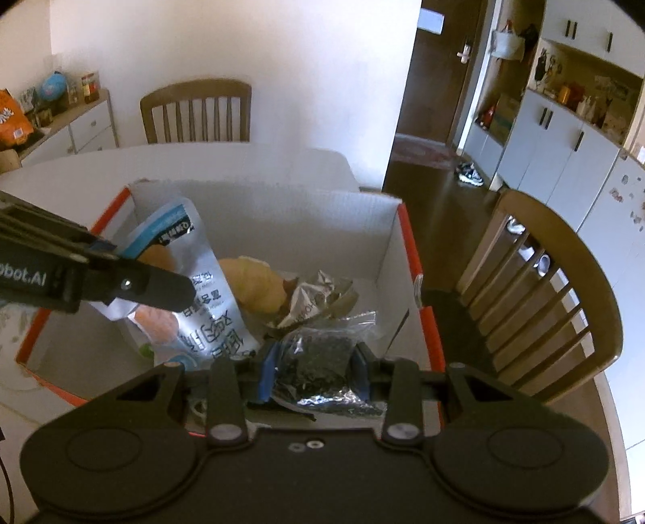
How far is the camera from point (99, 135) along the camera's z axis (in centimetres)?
94.1

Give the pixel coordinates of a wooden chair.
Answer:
[536, 282]

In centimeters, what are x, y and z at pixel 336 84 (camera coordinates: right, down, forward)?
(8.3, -75.4, 100.9)

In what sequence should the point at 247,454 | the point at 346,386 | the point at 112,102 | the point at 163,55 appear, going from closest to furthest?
the point at 247,454, the point at 346,386, the point at 163,55, the point at 112,102

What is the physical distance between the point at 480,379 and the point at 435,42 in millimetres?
2999

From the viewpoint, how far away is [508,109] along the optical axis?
5.748 feet

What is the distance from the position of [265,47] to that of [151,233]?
114.1 cm

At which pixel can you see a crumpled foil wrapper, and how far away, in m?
(319, 294), 0.261 m

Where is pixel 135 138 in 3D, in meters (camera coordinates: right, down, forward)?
(-0.837, -0.636, 1.108)

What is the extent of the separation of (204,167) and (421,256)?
131.5 cm

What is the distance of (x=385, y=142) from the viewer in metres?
1.193

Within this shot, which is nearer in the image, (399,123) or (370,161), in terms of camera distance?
(370,161)

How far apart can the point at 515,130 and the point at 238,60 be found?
6.612 ft

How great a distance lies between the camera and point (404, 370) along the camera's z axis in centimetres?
8.7

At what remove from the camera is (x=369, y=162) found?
1.271m

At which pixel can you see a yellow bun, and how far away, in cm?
(254, 282), 23.9 cm

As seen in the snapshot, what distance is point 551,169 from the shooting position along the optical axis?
55.39 inches

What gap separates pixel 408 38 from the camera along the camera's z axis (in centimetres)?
84.3

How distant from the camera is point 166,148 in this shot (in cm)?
54.1
